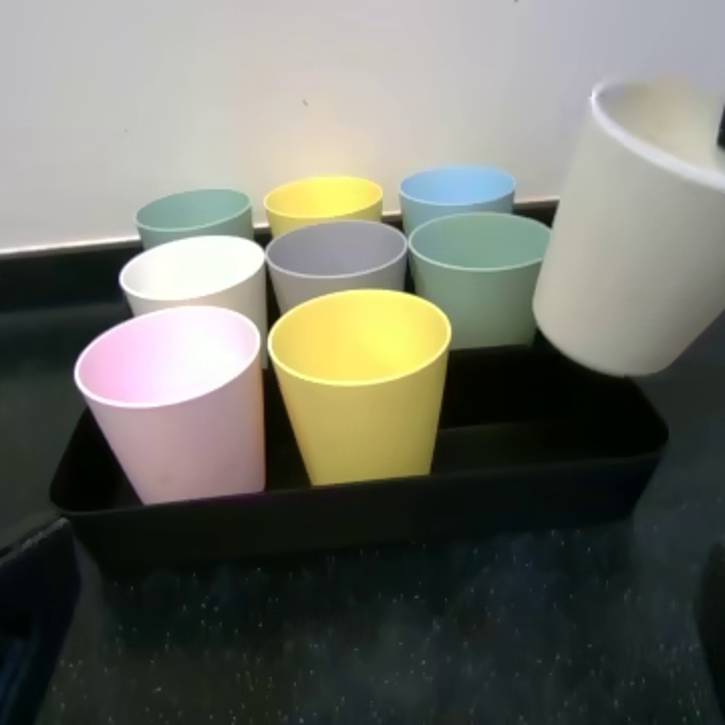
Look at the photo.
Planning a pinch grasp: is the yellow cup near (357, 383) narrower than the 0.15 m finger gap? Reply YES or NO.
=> YES
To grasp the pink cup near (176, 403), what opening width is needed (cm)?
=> Around 6.8 cm
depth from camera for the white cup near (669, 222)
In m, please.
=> Around 0.193 m
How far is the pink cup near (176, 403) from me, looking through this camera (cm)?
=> Around 23.4 cm
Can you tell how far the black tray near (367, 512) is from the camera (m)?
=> Around 0.269 m
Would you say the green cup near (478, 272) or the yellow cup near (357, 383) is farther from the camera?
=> The green cup
